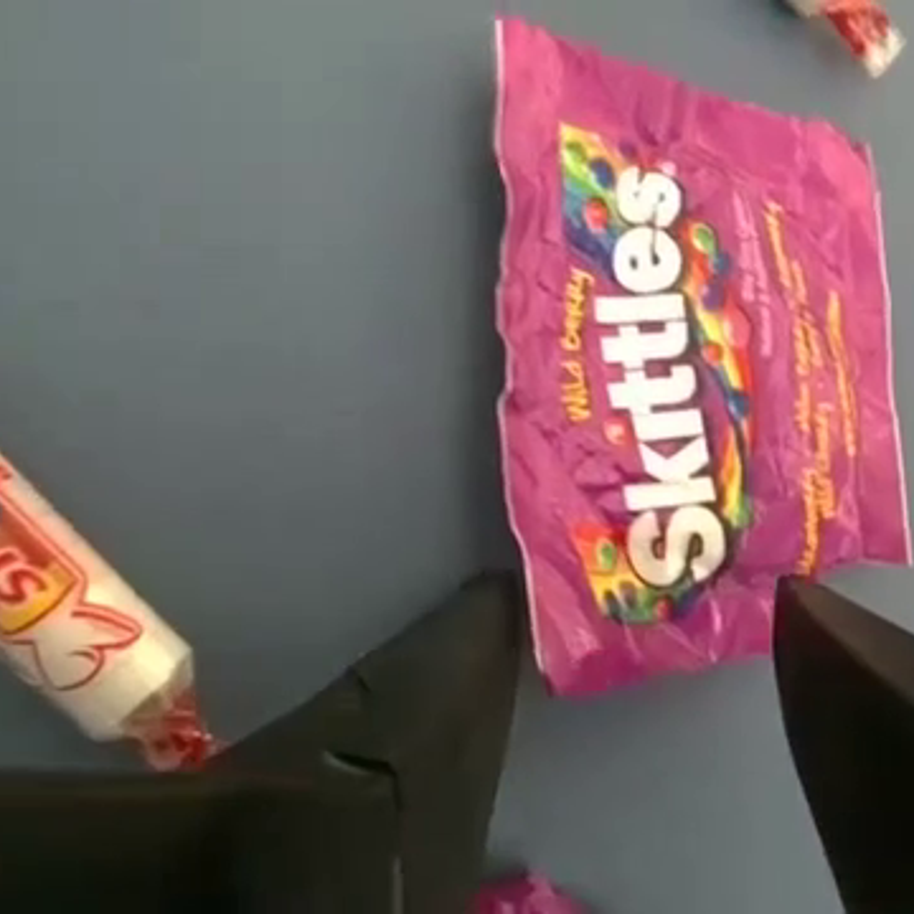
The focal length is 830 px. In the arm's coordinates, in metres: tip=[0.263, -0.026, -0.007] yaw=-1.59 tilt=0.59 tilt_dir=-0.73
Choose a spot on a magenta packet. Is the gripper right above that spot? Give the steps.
Magenta packet: pixel (699, 427)
Where the gripper would land: (650, 602)
Gap right in the image ≈ 0.009 m
Gap up in the image ≈ 0.023 m
Image right, in the arm's axes = (cos(yaw), sin(yaw)) = (cos(-1.59), sin(-1.59)) = (-0.019, -1.000)
Image up, in the arm's axes = (-sin(yaw), cos(yaw)) = (1.000, -0.019)
Move = gap right × image right + gap up × image up = 0.009 × (-0.019, -1.000) + 0.023 × (1.000, -0.019) = (0.023, -0.009) m
Target = tip + move = (0.263, -0.026) + (0.023, -0.009) = (0.286, -0.035) m
Length of the move = √(0.023² + (-0.009)²) = 0.025 m
Lined up (within 0.02 m)? 0.025 ≥ 0.02, so no
